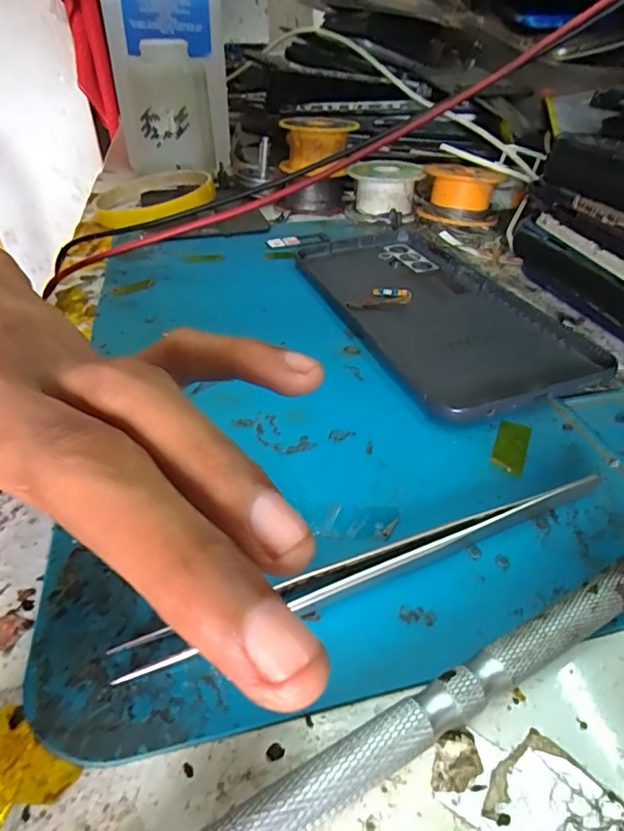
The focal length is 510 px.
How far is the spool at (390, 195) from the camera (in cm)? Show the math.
Opposite edges: (348, 174), (423, 174)
Physical span ≈ 5.2 cm
Apparent span = 423 − 348 = 75 px
Distance from the camera = focal length × physical span ÷ apparent span = 510 × 5.2 ÷ 75 = 35.4 cm
